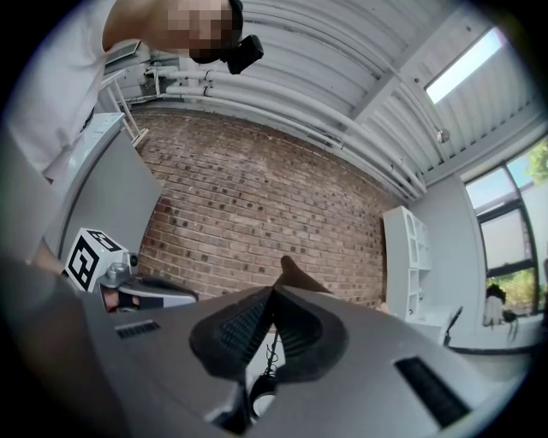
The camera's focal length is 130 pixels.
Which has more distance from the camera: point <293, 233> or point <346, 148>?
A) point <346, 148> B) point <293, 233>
A
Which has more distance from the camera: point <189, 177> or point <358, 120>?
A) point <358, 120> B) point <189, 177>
A
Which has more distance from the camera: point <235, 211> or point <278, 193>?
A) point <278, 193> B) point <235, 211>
A
